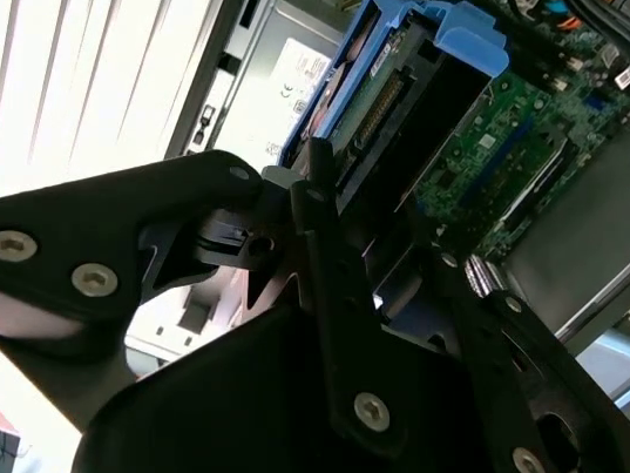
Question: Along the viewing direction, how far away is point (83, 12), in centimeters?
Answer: 41.0 cm

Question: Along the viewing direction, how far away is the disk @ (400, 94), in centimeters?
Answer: 13.1 cm

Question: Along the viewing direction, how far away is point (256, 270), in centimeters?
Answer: 11.5 cm

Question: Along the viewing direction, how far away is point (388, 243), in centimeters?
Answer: 13.8 cm

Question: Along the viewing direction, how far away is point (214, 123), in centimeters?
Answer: 29.0 cm

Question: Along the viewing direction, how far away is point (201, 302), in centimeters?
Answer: 58.1 cm

